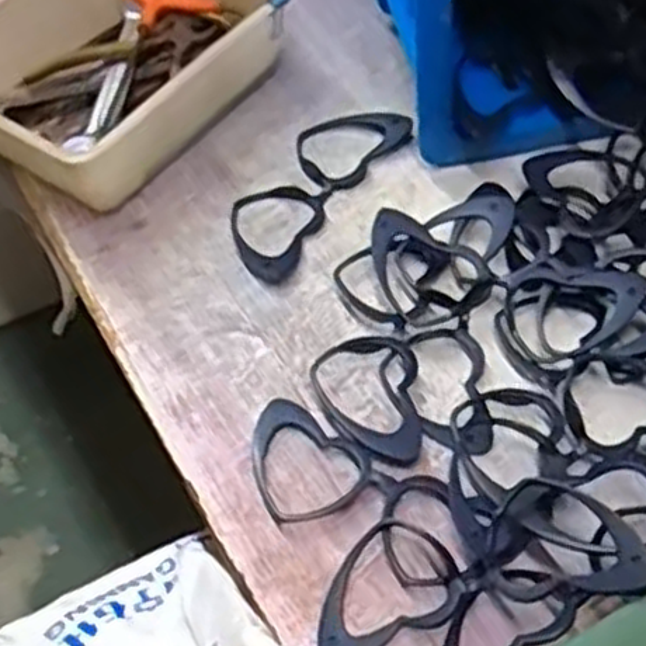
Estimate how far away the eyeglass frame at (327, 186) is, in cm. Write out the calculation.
Endpoints: (399, 113), (253, 277)
Real size ≈ 13.6 cm
Size in pixels = √((399 - 253)² + (277 - 113)²) = 220 px
Focal length ≈ 980 px
Distance from the camera = focal length · real size / size in pixels = 980 · 13.6 / 220 = 60.6 cm
